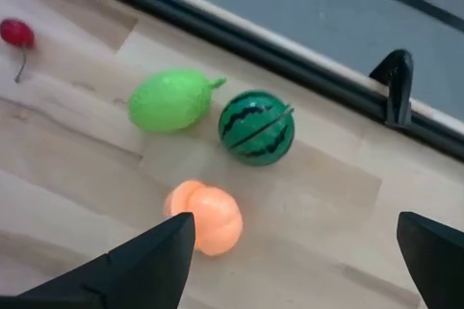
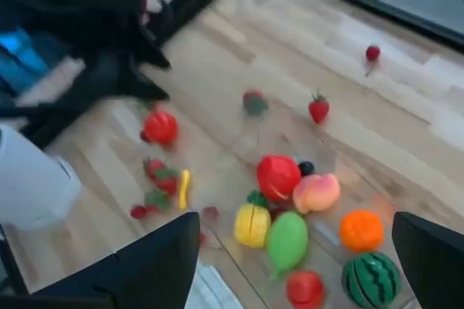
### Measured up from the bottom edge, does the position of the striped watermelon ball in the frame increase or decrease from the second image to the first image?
increase

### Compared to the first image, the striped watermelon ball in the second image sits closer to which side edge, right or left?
right

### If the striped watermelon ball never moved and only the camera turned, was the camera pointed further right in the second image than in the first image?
no

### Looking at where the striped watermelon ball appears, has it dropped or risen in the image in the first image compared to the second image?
risen

